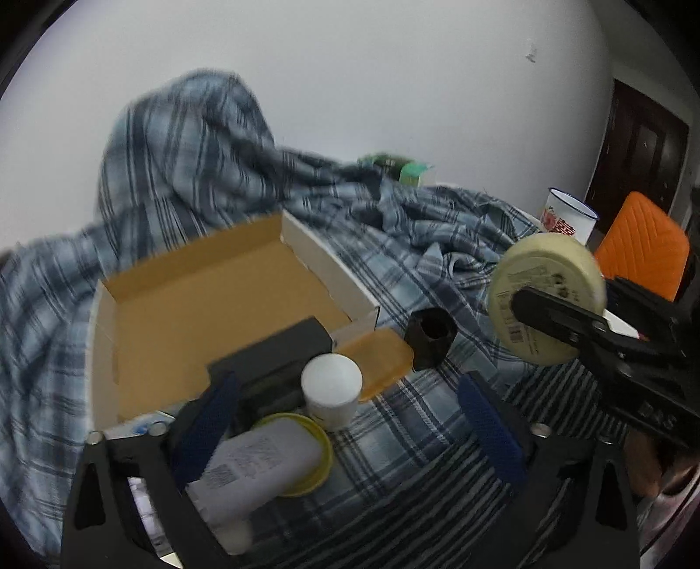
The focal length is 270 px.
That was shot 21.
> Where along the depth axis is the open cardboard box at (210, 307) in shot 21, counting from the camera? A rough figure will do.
0.24 m.
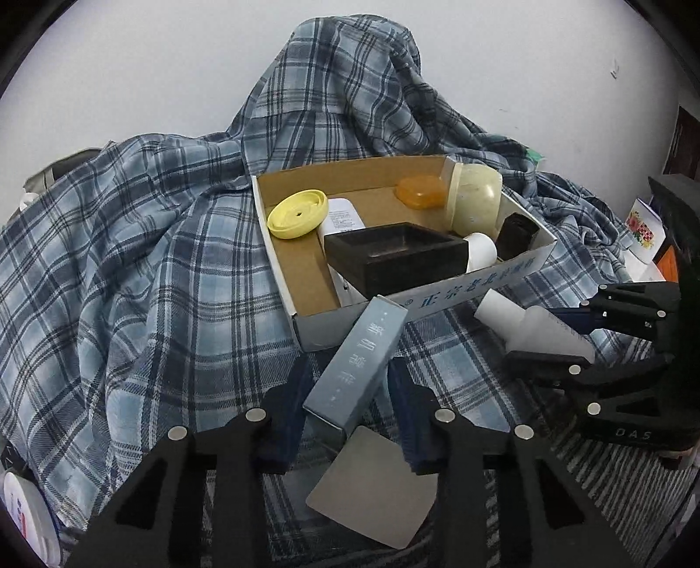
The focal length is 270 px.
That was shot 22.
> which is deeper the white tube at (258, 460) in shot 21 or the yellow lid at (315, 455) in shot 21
The yellow lid.
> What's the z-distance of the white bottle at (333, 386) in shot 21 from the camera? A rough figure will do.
0.13 m.
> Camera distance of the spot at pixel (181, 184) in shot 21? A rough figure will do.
0.24 m.
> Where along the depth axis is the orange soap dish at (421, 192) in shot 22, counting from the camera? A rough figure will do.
0.27 m.
